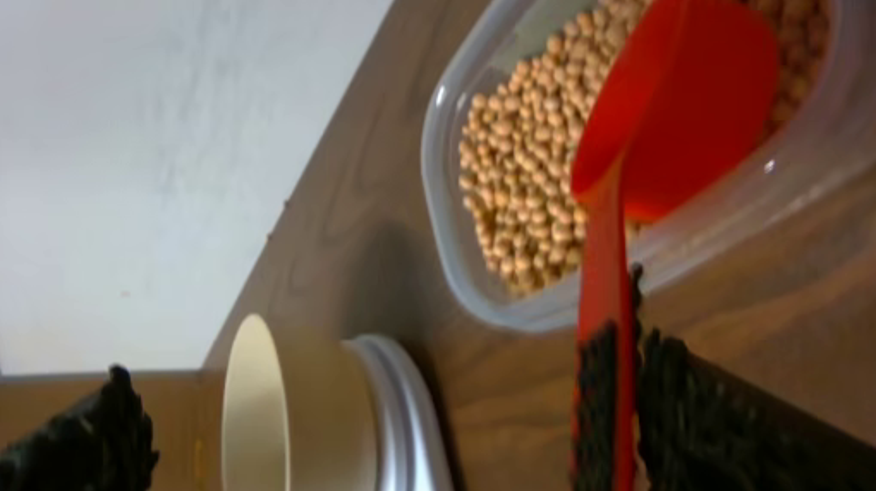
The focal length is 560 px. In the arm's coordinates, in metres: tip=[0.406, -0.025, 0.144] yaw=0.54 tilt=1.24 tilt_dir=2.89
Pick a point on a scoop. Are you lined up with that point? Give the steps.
Scoop: at (674, 129)
Spot straight below the gripper: (853, 403)
Gap right in the image ~ 0.011 m, ignoring height (the point only appears left of the landing spot because of the viewpoint)
Gap up in the image ~ 0.065 m
Image right, in the arm's axes = (cos(yaw), sin(yaw)) = (cos(0.54), sin(0.54)) = (0.858, 0.514)
Image up, in the arm's axes = (-sin(yaw), cos(yaw)) = (-0.514, 0.858)
Move = gap right * image right + gap up * image up = 0.011 * (0.858, 0.514) + 0.065 * (-0.514, 0.858) = (-0.024, 0.061) m
New position = tip + move = (0.406, -0.025) + (-0.024, 0.061) = (0.382, 0.036) m
Length of the move = sqrt((-0.024)**2 + 0.061**2) = 0.066 m
Lined up (within 0.02 m)? 0.066 >= 0.02, so no
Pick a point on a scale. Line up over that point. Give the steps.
Scale: at (418, 476)
Spot straight below the gripper: (853, 403)
Gap right in the image ~ -0.214 m
Gap up in the image ~ -0.046 m
Image right, in the arm's axes = (cos(yaw), sin(yaw)) = (cos(0.54), sin(0.54)) = (0.858, 0.514)
Image up, in the arm's axes = (-sin(yaw), cos(yaw)) = (-0.514, 0.858)
Move = gap right * image right + gap up * image up = -0.214 * (0.858, 0.514) + (-0.046) * (-0.514, 0.858) = (-0.160, -0.149) m
New position = tip + move = (0.406, -0.025) + (-0.160, -0.149) = (0.246, -0.174) m
Length of the move = sqrt((-0.160)**2 + (-0.149)**2) = 0.219 m
Lined up before the move (within 0.02 m)? 0.219 >= 0.02, so no
